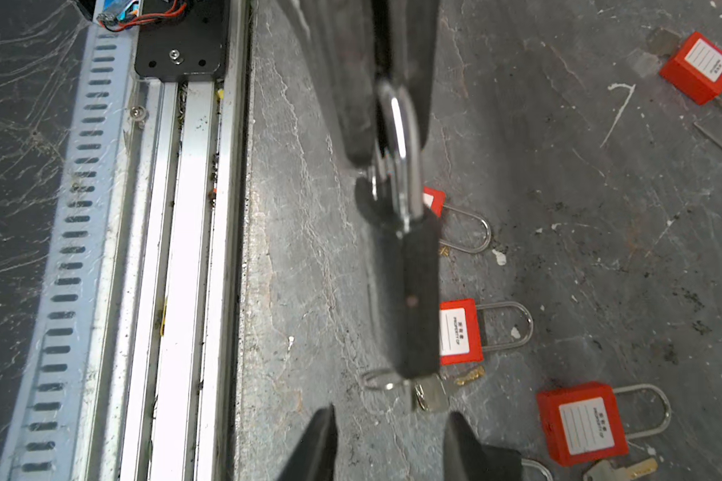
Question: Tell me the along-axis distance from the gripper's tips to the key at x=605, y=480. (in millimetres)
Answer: 89 millimeters

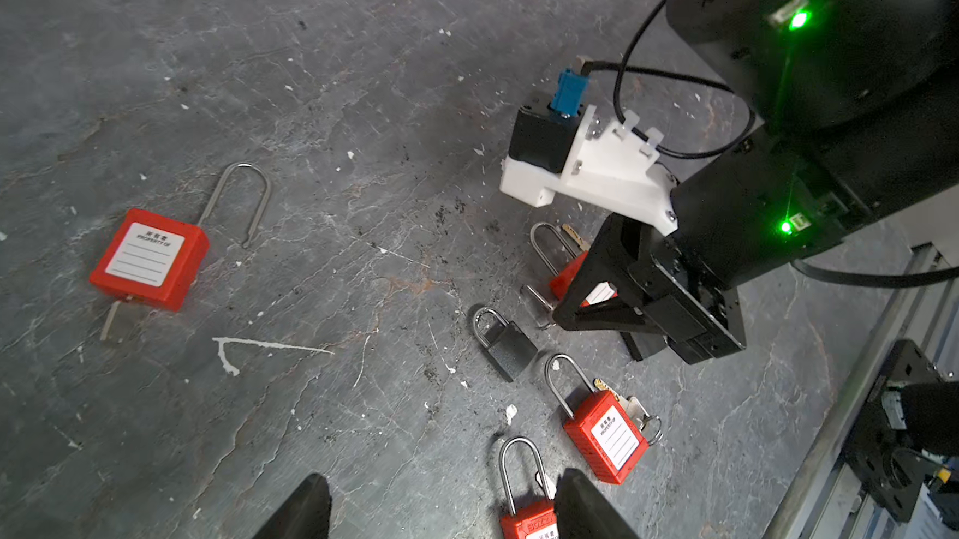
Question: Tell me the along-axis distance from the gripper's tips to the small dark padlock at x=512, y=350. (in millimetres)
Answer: 155 millimeters

